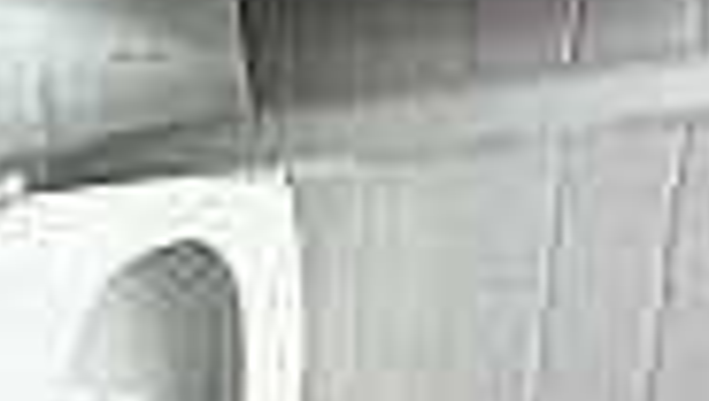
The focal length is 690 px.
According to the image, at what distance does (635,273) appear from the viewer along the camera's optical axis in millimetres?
563

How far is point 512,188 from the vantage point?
0.61 m

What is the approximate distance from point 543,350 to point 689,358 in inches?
4.06

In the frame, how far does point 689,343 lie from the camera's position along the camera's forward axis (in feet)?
1.80

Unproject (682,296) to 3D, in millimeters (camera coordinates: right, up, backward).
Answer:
(241, -73, -550)

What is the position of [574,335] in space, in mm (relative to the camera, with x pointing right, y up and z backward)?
(175, -110, -583)

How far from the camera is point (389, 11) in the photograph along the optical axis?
0.66 meters

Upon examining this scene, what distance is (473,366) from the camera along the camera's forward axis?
622 millimetres

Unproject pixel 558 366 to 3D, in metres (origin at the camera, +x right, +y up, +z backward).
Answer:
(0.165, -0.137, -0.587)

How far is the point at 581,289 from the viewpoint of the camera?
580mm

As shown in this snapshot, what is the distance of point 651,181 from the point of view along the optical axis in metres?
0.56

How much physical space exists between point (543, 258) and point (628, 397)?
12.5 cm

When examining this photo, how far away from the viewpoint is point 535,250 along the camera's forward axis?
60.0cm

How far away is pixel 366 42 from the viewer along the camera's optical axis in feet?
2.15
